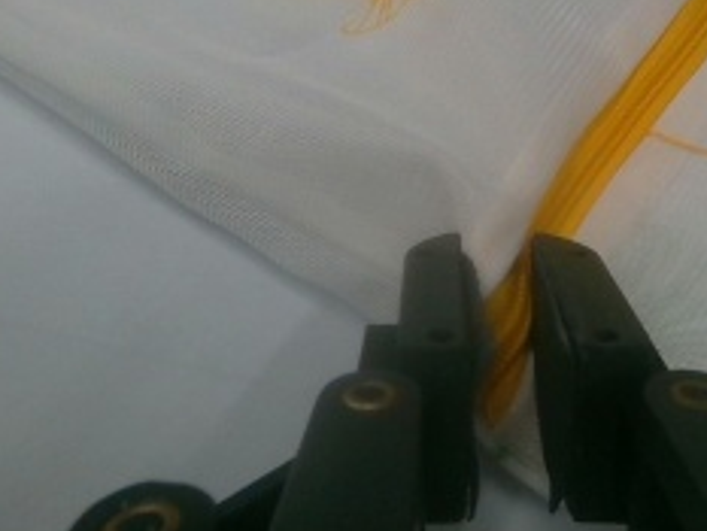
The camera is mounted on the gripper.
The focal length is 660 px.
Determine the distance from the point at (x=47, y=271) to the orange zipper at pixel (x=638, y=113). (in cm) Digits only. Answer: 11.5
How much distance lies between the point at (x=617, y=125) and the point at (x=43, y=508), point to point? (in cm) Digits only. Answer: 11.7
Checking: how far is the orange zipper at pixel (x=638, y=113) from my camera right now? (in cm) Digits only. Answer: 12.0
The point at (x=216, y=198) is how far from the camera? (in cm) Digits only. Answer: 11.4
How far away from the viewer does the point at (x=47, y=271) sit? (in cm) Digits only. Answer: 12.8
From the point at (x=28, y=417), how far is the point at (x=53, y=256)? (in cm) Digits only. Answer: 3.0
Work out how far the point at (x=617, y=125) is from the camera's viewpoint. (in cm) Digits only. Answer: 11.9
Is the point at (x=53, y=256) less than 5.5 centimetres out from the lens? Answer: no
